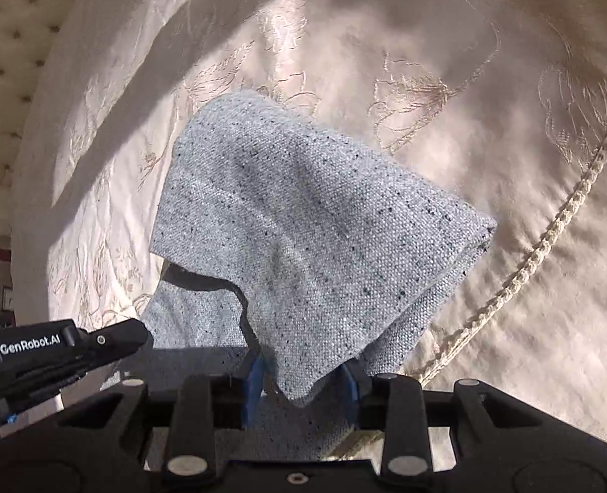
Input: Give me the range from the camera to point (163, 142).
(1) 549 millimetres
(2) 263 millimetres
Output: 2
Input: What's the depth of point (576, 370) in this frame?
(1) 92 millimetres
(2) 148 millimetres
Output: 1
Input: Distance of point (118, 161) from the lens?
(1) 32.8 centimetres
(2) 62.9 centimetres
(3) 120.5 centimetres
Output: 1
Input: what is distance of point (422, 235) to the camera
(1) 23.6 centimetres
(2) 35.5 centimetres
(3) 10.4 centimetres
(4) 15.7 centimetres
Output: 3
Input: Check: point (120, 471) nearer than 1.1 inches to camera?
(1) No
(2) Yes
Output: 1
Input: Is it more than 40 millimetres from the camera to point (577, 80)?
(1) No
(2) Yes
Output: 2
